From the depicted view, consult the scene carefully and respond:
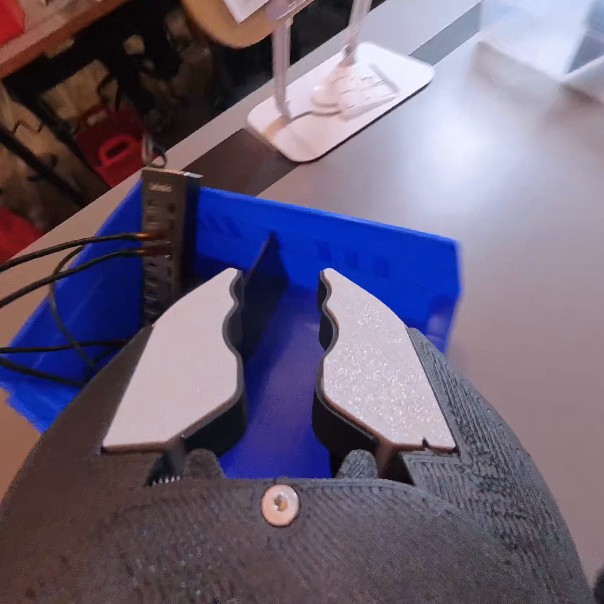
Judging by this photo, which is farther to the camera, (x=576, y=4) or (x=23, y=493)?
(x=576, y=4)

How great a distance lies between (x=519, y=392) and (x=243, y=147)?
0.425 meters

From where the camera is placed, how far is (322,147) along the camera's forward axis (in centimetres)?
39.5

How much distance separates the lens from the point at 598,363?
0.241 meters

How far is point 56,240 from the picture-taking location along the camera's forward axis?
16.99 inches

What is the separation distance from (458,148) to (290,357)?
29.8 cm

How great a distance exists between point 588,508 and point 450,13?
621mm

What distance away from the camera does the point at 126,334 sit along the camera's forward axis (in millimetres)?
314

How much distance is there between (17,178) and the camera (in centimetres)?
197.8

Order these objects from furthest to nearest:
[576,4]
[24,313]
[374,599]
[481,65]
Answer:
[481,65] > [24,313] > [576,4] > [374,599]

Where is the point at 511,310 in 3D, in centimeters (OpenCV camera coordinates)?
(17.2, 0.6, 26.8)

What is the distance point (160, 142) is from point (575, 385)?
83.83 inches

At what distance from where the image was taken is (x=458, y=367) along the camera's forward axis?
0.843ft

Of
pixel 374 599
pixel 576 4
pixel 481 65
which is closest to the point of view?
pixel 374 599

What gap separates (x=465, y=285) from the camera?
0.934 feet

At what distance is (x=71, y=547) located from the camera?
4.4cm

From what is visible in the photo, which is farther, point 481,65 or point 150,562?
point 481,65

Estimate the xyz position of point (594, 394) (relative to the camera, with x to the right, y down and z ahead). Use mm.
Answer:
(204, 65, 233)

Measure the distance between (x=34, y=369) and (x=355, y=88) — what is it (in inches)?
19.24

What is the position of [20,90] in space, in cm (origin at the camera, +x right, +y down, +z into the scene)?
(-109.8, -82.7, 110.7)

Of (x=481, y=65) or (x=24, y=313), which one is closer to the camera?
(x=24, y=313)

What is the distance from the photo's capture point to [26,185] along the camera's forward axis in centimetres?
190.8

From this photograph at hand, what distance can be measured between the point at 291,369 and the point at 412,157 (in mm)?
279
